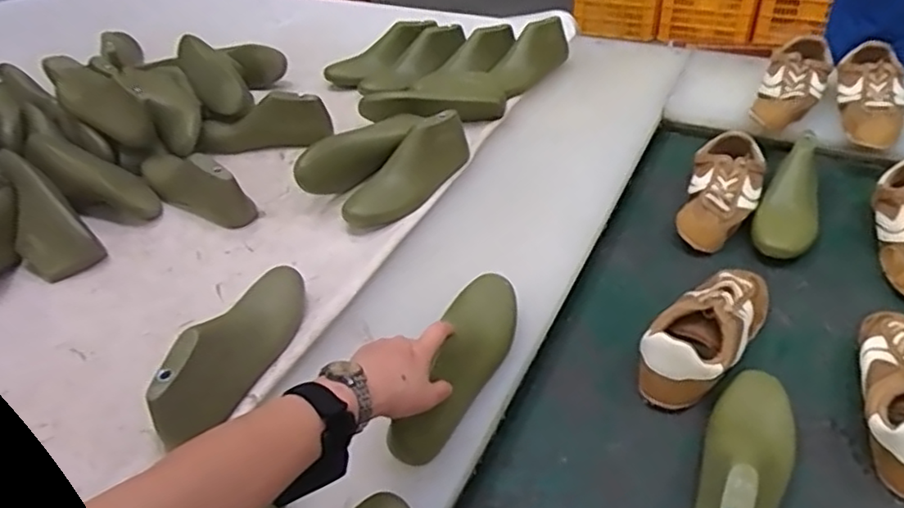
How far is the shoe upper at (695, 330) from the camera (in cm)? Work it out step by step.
Edges: (641, 397), (762, 277)
Physical size ≈ 19.5 cm
Apparent size = √((762 − 641)² + (397 − 277)²) = 170 px
Focal length ≈ 640 px
Distance from the camera = focal length × physical size / apparent size = 640 × 19.5 / 170 = 73.4 cm
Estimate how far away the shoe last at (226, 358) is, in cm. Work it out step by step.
Edges: (295, 268), (157, 434)
Physical size ≈ 23.6 cm
Apparent size = √((295 − 157)² + (434 − 268)²) = 216 px
Distance from the camera = focal length × physical size / apparent size = 640 × 23.6 / 216 = 69.9 cm
